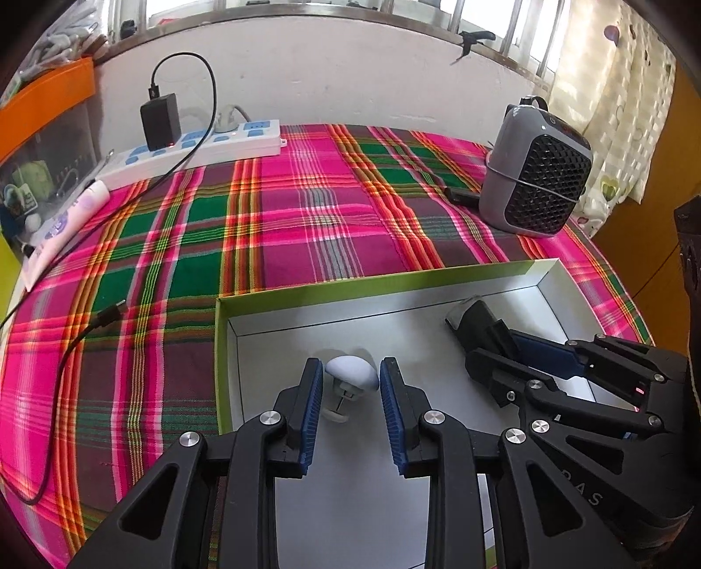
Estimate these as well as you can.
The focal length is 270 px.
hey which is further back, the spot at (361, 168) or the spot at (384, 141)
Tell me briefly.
The spot at (384, 141).
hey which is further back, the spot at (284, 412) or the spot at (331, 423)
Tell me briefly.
The spot at (331, 423).
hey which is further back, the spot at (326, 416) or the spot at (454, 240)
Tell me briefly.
The spot at (454, 240).
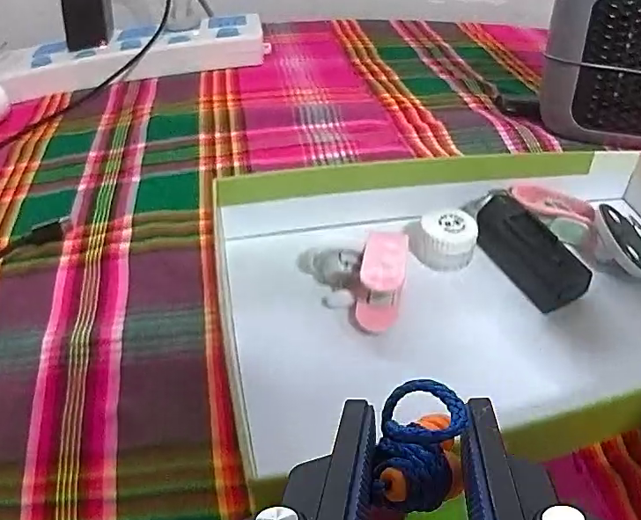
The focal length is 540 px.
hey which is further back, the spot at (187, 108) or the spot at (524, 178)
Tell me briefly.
The spot at (187, 108).
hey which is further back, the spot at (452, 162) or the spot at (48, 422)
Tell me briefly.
The spot at (452, 162).
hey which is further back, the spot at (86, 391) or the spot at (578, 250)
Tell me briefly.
The spot at (578, 250).
